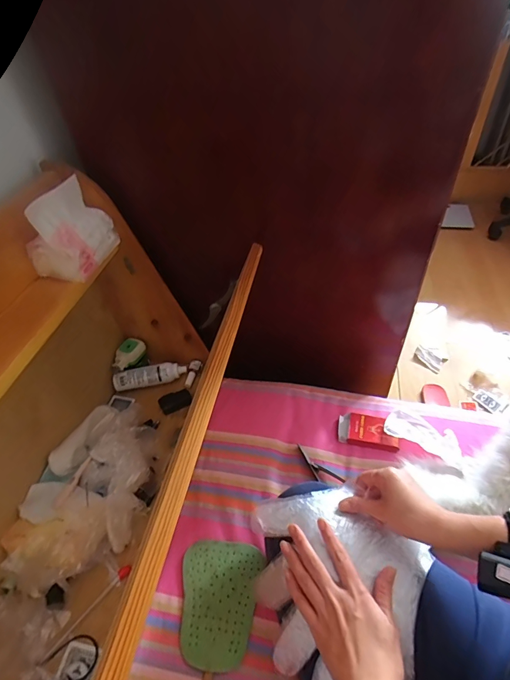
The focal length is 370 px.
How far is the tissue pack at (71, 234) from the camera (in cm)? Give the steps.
Edges: (35, 199), (94, 272)
Real size ~ 14.4 cm
Size in the image = sqrt((94 - 35)**2 + (272 - 199)**2) = 94 px
Distance = focal length * real size / size in the image = 370 * 14.4 / 94 = 56.7 cm
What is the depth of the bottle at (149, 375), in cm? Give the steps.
Edges: (112, 383), (186, 369)
Real size ~ 16.6 cm
Size in the image = sqrt((186 - 112)**2 + (383 - 369)**2) = 75 px
Distance = focal length * real size / size in the image = 370 * 16.6 / 75 = 81.9 cm
